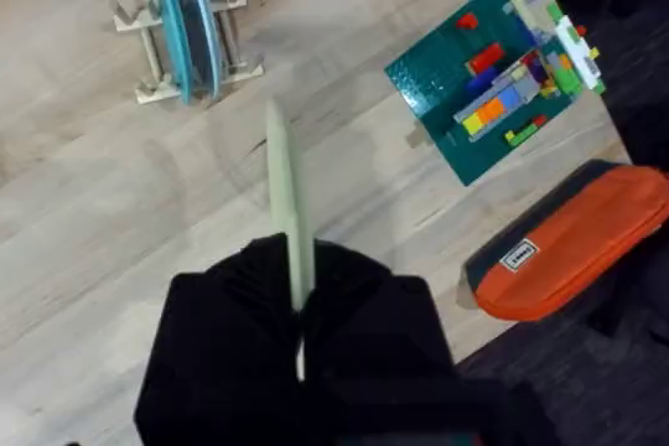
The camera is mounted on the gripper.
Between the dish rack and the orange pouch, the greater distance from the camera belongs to the orange pouch.
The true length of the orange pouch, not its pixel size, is 23.1 cm.
